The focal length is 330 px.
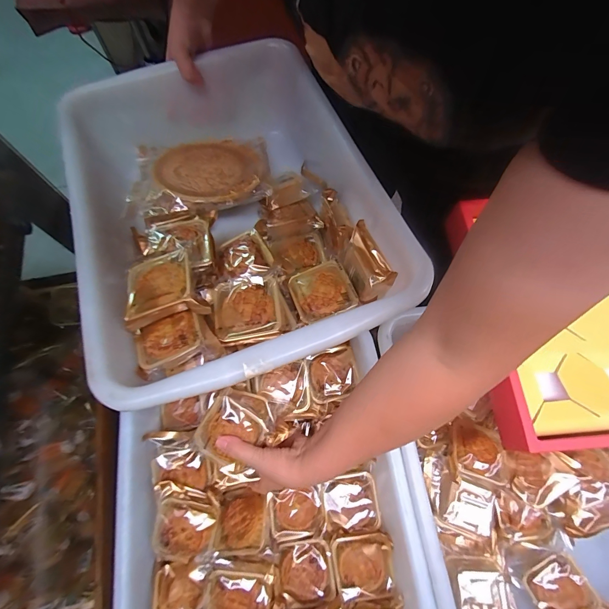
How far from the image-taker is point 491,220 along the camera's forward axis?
0.214 m

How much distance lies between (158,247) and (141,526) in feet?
1.222

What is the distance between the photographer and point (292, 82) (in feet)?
1.756

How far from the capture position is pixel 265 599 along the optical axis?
392mm

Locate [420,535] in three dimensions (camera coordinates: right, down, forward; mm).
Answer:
(141, 282, 396)

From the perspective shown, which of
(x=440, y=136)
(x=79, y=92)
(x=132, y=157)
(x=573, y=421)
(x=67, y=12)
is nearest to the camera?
(x=440, y=136)

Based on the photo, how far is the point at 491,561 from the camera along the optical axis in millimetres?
454

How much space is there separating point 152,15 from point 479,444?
1.495 meters

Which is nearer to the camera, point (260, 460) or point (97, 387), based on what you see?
point (97, 387)

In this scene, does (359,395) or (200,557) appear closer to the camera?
(359,395)

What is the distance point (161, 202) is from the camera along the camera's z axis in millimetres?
507

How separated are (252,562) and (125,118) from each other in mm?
675

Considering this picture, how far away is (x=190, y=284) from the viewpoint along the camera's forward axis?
0.376 m

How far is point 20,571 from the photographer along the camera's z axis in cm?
45.9

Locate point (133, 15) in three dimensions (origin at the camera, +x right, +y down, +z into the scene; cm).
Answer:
(-54.0, -91.1, 105.0)

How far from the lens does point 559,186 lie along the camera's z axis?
172mm

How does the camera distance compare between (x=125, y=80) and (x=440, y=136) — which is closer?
(x=440, y=136)

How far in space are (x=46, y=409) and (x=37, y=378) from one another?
55 mm

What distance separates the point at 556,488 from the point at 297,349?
0.445 meters

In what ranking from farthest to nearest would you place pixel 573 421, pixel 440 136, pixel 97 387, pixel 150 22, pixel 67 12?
pixel 150 22 → pixel 67 12 → pixel 573 421 → pixel 97 387 → pixel 440 136

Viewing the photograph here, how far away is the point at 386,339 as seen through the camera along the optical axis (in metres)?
0.489

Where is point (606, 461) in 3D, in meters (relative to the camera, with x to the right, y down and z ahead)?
(0.450, 0.235, 0.492)

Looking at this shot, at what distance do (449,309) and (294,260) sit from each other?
29.1 centimetres
